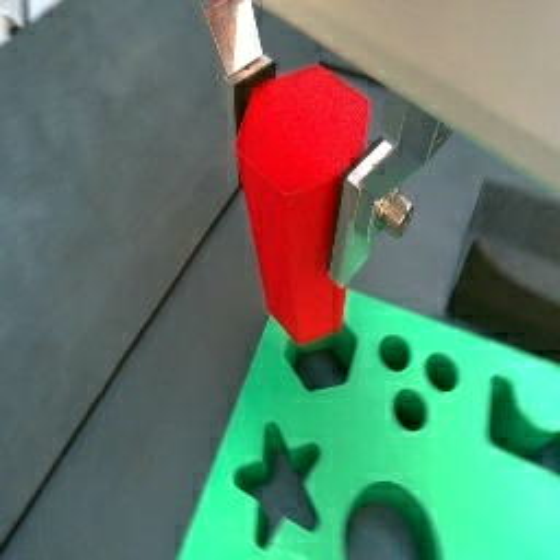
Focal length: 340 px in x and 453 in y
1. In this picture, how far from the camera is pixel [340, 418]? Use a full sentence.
From where the picture was taken, pixel [340, 418] is about 225 mm away.
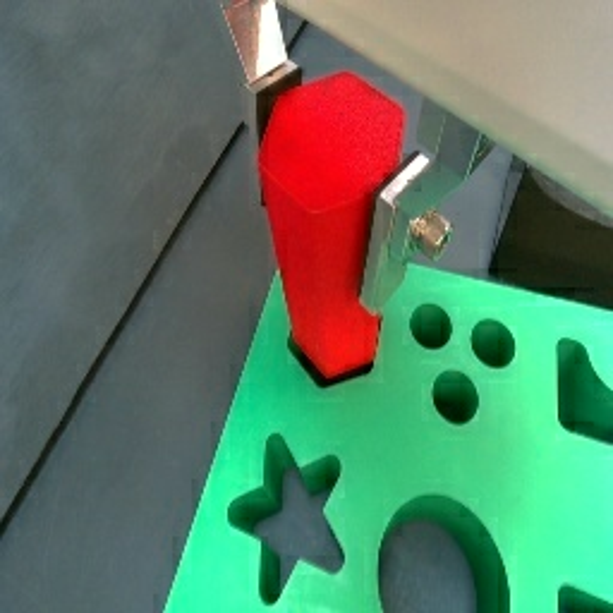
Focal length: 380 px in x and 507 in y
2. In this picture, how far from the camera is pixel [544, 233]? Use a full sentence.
From where the picture was taken, pixel [544, 233] is about 225 mm away.
